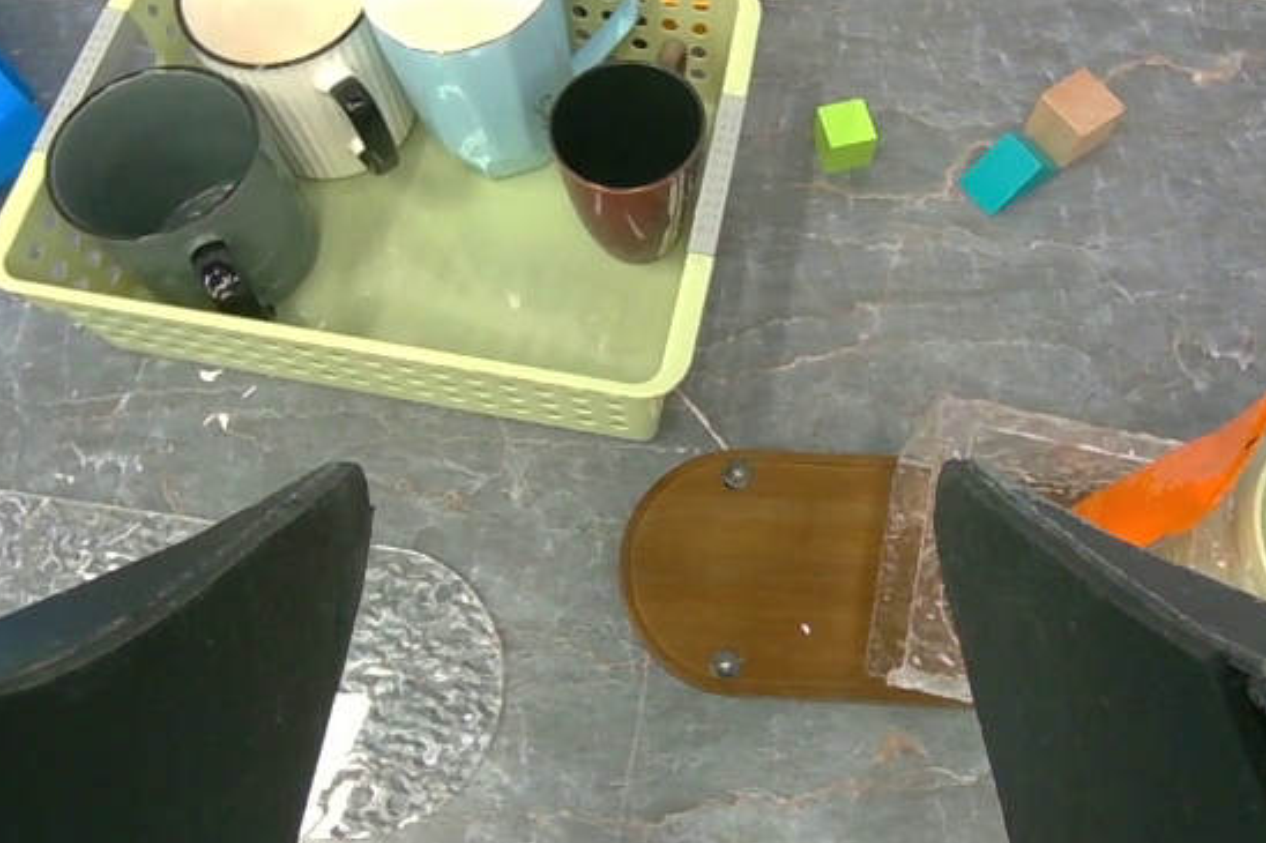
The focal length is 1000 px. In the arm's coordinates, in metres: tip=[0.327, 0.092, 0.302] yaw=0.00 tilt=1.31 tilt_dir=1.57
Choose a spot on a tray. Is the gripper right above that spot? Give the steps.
Tray: pixel (465, 306)
Spot straight below the gripper: (668, 693)
Error right in the image ≈ -0.097 m
Error up in the image ≈ 0.179 m
Image right, in the arm's axes = (cos(yaw), sin(yaw)) = (cos(0.00), sin(0.00)) = (1.000, 0.000)
Image up, in the arm's axes = (-sin(yaw), cos(yaw)) = (0.000, 1.000)
Move = error right · image right + error up · image up = -0.097 · (1.000, 0.000) + 0.179 · (0.000, 1.000) = (-0.097, 0.179) m
Target = tip + move = (0.327, 0.092) + (-0.097, 0.179) = (0.230, 0.271) m
Distance to move = √((-0.097)² + 0.179²) = 0.204 m
Lined up (within 0.02 m)? 0.204 ≥ 0.02, so no
